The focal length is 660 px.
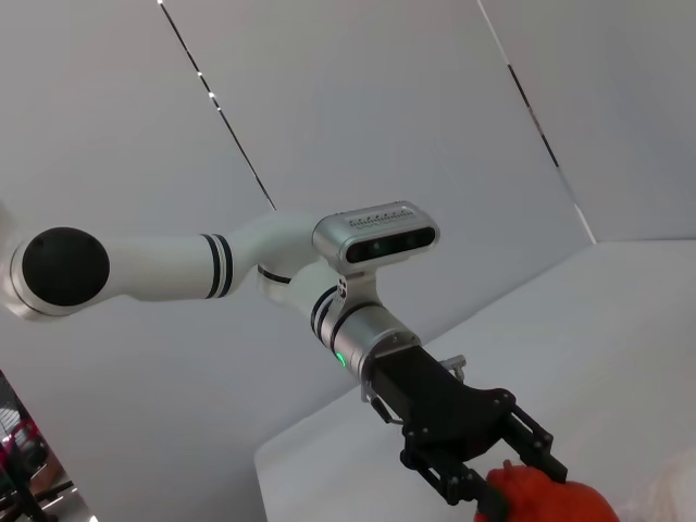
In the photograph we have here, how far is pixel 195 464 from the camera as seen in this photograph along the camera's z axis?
2.966ft

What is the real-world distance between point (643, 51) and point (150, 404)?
2.440 feet

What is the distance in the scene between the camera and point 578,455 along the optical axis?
1.666 feet

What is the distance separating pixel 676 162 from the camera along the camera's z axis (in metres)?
0.78

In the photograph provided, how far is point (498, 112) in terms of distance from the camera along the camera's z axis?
3.180 feet

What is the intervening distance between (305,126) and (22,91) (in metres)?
0.36

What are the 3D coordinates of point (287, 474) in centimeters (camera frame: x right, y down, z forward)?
(-7.7, 24.2, 75.4)

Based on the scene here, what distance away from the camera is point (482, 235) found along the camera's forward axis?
97.8cm

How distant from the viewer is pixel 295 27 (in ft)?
2.95

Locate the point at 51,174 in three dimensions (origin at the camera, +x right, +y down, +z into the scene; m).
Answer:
(-0.383, -0.111, 0.839)

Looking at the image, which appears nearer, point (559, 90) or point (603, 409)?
point (603, 409)

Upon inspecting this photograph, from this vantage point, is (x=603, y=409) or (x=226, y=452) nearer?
(x=603, y=409)

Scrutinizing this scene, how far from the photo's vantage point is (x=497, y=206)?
3.214 ft

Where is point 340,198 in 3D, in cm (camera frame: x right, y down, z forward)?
(-2.0, -9.1, 92.7)

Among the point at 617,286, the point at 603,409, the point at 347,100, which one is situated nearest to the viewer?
the point at 603,409

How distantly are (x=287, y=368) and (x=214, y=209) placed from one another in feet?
0.80

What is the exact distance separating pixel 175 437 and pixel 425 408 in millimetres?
568

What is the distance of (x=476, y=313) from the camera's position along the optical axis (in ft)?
3.23

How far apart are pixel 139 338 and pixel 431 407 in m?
0.56

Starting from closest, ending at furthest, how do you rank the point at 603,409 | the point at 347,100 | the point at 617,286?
the point at 603,409 → the point at 617,286 → the point at 347,100

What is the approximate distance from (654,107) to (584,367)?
0.33m

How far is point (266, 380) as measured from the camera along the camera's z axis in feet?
3.02
